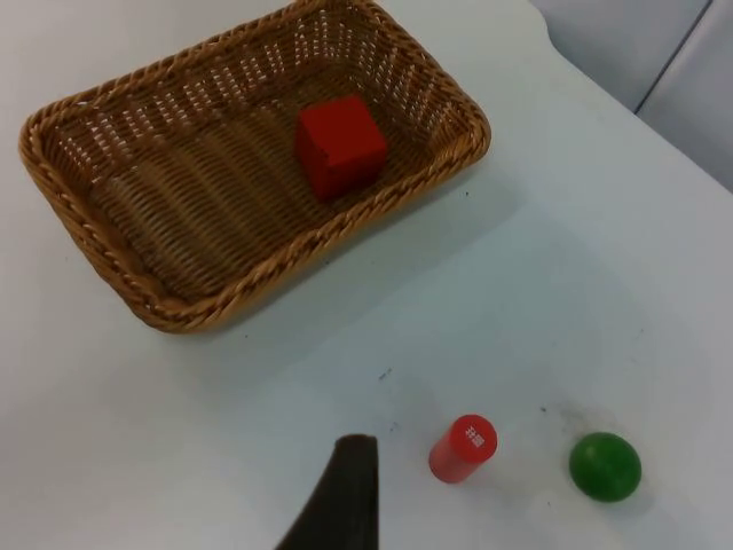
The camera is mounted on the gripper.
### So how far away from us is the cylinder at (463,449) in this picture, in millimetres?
I'd say 400 millimetres.

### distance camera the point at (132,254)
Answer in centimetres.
Close to 46.7 centimetres.

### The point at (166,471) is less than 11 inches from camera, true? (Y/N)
N

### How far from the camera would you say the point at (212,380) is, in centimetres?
45.8 centimetres or so.

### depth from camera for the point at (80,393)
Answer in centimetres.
Somewhere near 44.2 centimetres.

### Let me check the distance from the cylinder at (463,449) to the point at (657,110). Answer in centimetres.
Roughly 41.6 centimetres.

